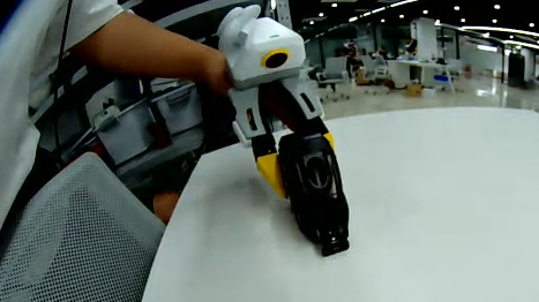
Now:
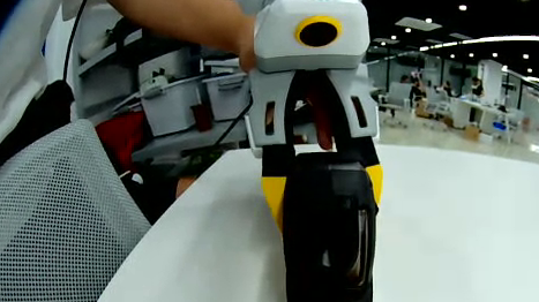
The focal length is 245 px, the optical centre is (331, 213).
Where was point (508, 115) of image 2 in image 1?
[448, 67]
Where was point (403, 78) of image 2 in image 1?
[337, 52]
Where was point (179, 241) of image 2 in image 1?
[196, 227]
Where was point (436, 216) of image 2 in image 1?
[382, 161]
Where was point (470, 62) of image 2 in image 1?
[401, 23]
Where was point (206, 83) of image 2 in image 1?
[155, 102]
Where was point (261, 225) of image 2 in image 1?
[254, 197]
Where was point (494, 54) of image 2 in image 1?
[425, 12]
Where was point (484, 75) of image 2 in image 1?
[417, 33]
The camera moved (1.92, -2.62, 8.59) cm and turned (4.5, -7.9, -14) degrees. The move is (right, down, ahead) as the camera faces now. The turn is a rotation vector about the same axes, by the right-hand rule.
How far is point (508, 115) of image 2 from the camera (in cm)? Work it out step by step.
Match in image 1: (448, 67)
Lens distortion: too large to triangulate
Estimated depth ≈ 361.1 cm
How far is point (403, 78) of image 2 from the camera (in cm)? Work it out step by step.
Match in image 1: (337, 52)
Lens distortion: too large to triangulate
Estimated depth ≈ 504.5 cm
